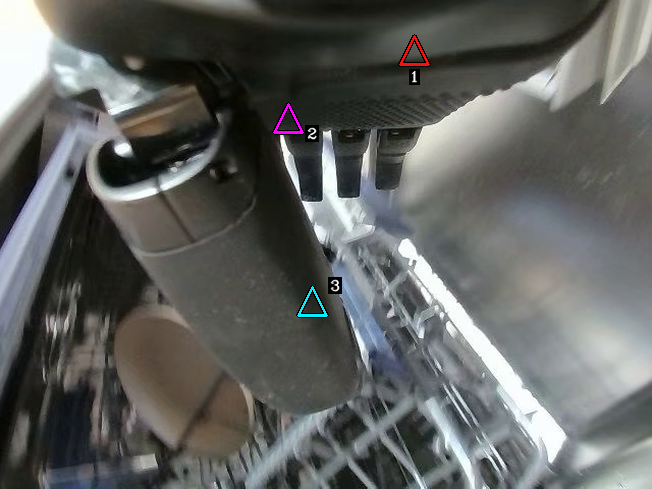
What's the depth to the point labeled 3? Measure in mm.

76 millimeters

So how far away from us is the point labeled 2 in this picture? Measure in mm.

66 millimeters

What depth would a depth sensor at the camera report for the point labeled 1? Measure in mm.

46 millimeters

